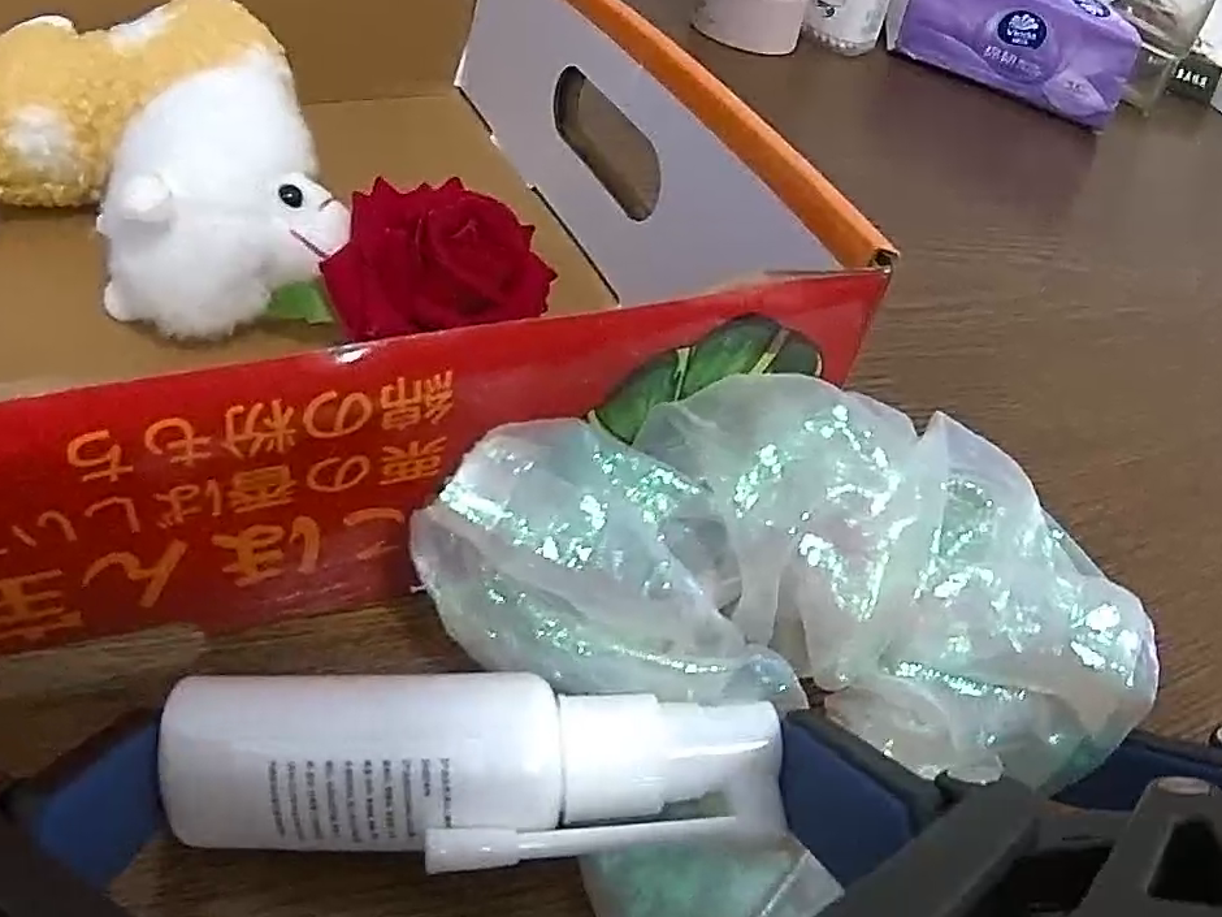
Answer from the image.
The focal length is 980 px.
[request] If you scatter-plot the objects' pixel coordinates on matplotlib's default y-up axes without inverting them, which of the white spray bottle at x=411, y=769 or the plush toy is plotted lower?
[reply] the plush toy
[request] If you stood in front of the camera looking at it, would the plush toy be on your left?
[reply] no
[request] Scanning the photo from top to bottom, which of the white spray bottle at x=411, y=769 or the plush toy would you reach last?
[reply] the white spray bottle
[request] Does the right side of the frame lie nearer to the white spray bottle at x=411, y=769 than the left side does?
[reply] no
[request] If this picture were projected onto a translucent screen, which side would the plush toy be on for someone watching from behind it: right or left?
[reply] right
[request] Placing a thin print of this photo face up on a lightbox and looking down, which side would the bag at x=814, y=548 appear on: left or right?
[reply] right
